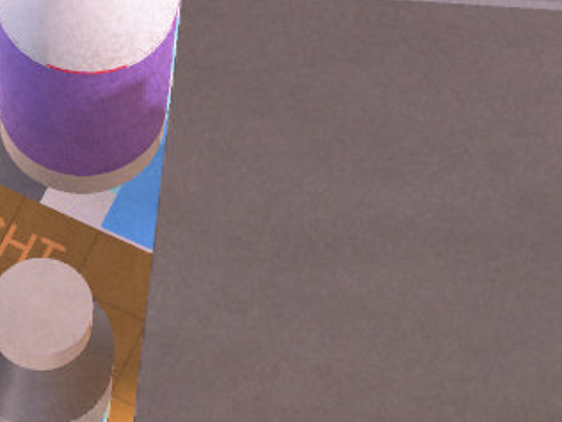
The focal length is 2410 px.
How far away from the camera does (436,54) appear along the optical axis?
1.426 feet

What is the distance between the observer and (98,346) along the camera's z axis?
714 mm

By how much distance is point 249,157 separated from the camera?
18.77 inches

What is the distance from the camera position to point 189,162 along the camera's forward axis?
0.480m

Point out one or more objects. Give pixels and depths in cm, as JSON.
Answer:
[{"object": "bottle", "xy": [45, 374], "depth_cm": 70.2}]

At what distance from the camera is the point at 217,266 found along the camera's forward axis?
0.528m

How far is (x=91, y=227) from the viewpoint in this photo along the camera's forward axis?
823 millimetres
